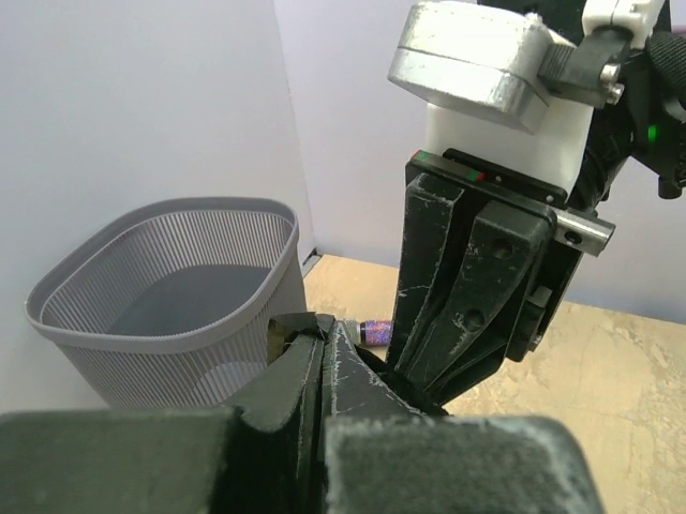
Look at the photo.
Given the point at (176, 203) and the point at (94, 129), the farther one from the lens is the point at (176, 203).
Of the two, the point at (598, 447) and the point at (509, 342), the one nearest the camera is the point at (509, 342).
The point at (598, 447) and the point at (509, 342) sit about 46.1 cm from each other.
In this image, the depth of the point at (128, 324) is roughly 52.9 cm.
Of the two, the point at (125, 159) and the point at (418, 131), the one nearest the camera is the point at (125, 159).
